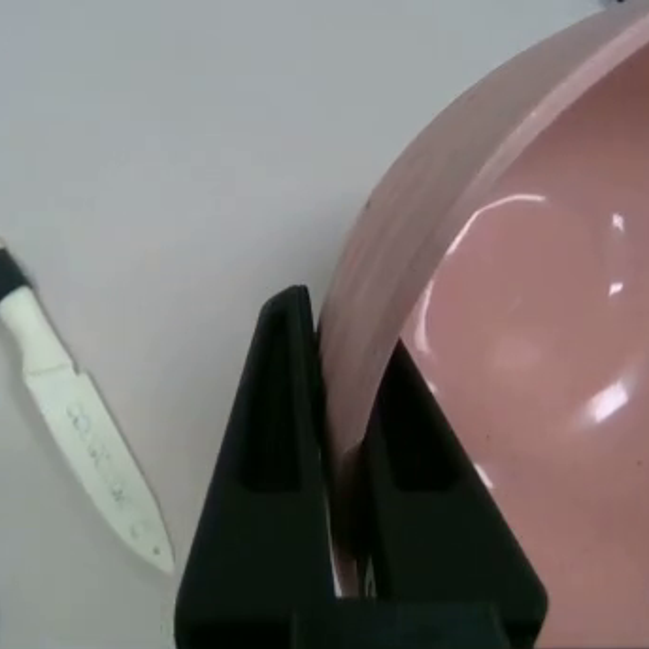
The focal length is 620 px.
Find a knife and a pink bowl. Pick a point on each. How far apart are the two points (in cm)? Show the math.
Knife: pixel (82, 425), depth ≈ 28.9 cm
Pink bowl: pixel (614, 253), depth ≈ 14.5 cm
Difference across the image ≈ 18.0 cm
Depth difference = 28.9 - 14.5 = 14.4 cm
Total distance = sqrt(difference across the image^2 + depth difference^2) = sqrt(18.0^2 + 14.4^2) = 23.1 cm
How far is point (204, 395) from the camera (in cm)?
31.9
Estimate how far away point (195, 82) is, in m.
0.406
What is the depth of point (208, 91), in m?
0.405
